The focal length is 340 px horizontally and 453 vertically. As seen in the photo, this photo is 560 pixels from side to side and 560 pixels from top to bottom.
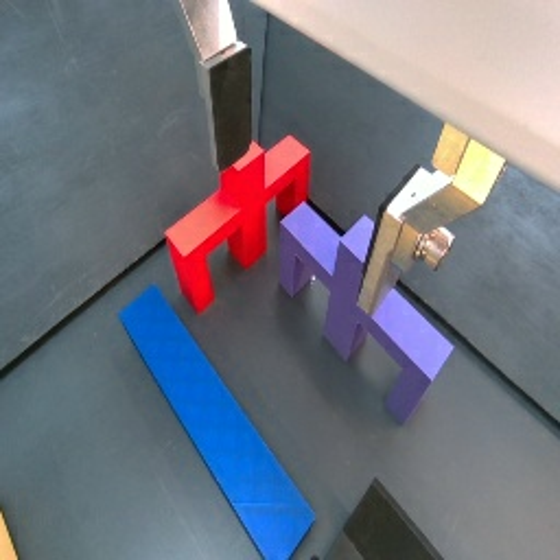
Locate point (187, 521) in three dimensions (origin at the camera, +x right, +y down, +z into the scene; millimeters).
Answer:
(-65, 136, 257)

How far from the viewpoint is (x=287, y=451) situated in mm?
280

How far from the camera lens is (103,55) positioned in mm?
333

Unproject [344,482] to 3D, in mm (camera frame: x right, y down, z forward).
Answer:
(56, 119, 269)

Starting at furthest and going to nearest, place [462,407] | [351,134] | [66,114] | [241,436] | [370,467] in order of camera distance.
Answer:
[351,134], [66,114], [462,407], [370,467], [241,436]

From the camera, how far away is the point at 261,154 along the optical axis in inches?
11.62

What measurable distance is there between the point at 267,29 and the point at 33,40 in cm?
24.8

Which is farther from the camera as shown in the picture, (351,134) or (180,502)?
(351,134)

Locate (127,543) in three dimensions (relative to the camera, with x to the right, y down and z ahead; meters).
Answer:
(-0.107, 0.145, 0.250)

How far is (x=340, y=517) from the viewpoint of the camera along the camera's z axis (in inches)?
10.17

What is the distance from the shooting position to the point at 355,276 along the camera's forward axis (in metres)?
0.253

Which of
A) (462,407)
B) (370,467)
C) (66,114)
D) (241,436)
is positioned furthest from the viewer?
(66,114)

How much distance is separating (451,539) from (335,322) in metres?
0.149

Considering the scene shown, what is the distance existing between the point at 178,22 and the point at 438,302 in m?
0.349

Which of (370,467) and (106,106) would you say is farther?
(106,106)

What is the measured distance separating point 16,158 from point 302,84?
11.75 inches

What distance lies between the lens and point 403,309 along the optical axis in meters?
0.263

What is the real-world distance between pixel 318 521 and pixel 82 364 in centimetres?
23.3

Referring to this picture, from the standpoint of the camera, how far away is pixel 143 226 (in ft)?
1.193

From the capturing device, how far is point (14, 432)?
0.287 metres

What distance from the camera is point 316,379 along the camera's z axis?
30.9 centimetres

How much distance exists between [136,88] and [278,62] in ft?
0.561

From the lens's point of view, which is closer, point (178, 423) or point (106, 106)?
point (178, 423)
